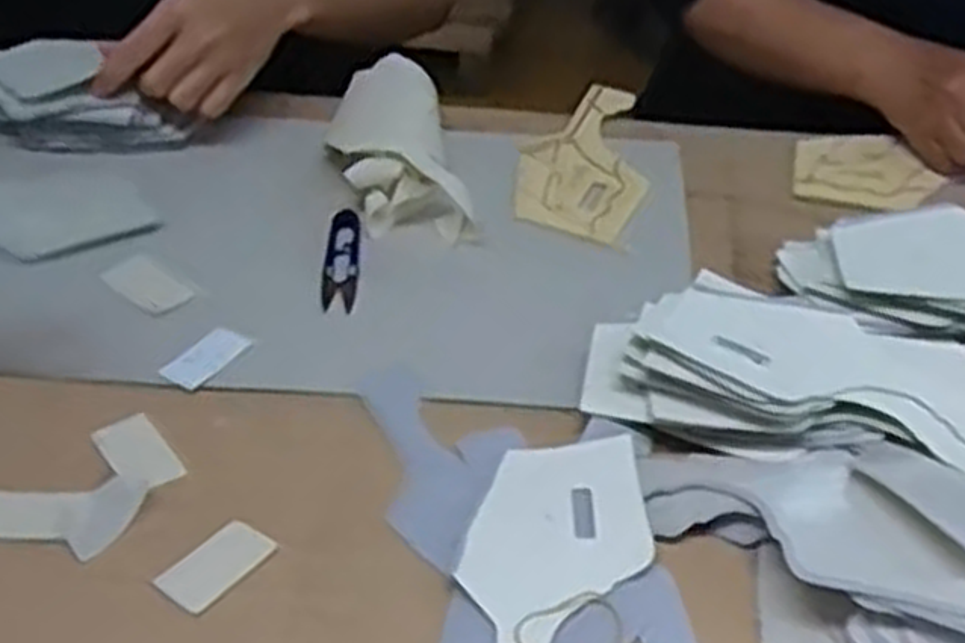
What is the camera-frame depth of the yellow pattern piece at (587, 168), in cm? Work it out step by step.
Edges: (596, 85), (596, 244)
Actual size across the view: about 11.8 cm
Size in the image = 244 - 85 = 159 px
Focal length: about 1190 px
Depth = focal length * actual size / size in the image = 1190 * 11.8 / 159 = 88.3 cm
